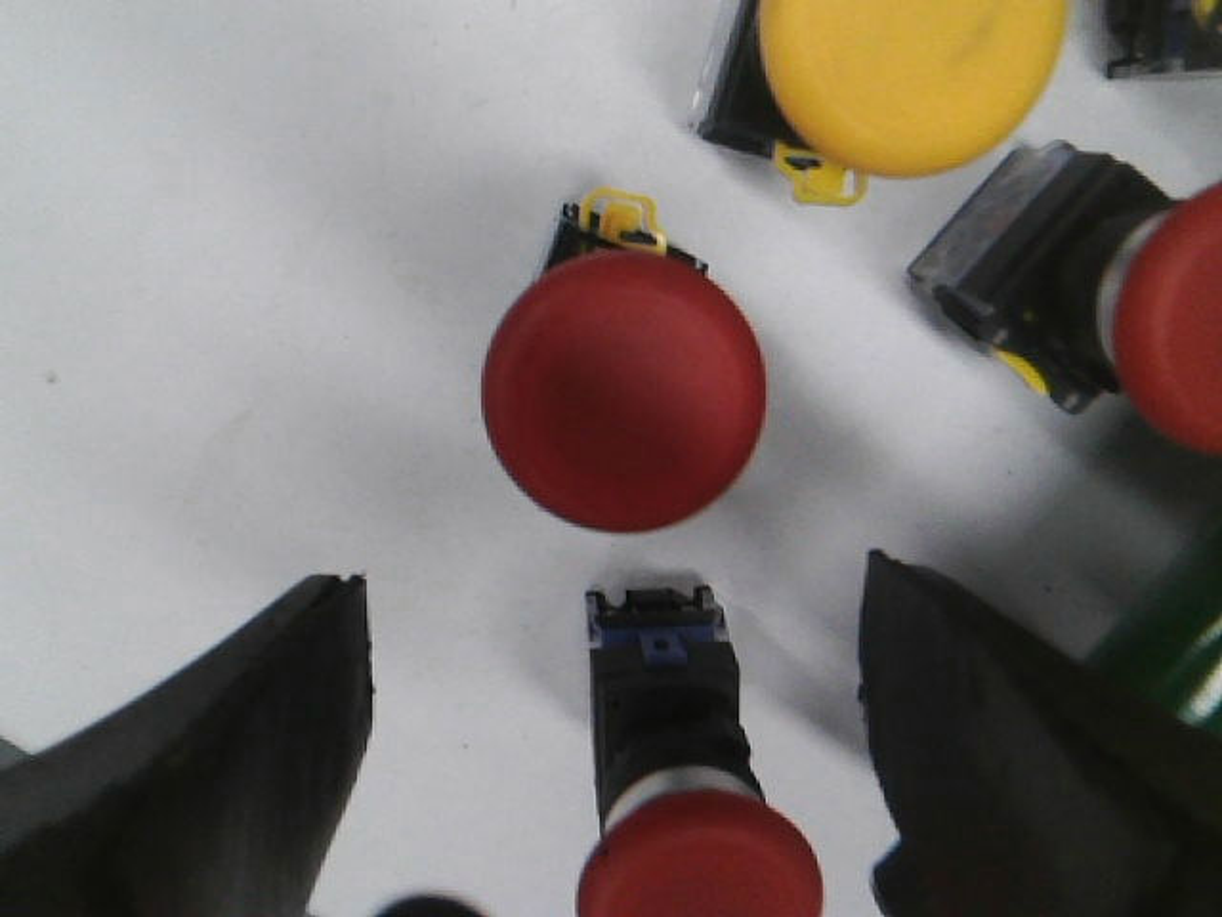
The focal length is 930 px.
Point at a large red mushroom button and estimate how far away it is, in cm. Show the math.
Location: (625, 388)
Edge pixels: (510, 307), (755, 444)
Size in pixels = sqrt((755 - 510)**2 + (444 - 307)**2) = 281 px
Actual size ~ 3.8 cm
Distance from the camera = focal length * actual size / size in pixels = 930 * 3.8 / 281 = 12.6 cm
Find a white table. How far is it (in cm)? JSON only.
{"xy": [230, 289], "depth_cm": 19.2}
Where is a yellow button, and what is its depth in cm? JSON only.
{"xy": [911, 73], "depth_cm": 11.7}
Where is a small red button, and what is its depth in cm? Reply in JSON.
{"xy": [674, 803], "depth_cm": 14.4}
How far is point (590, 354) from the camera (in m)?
0.122
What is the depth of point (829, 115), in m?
0.119
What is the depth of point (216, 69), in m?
0.181
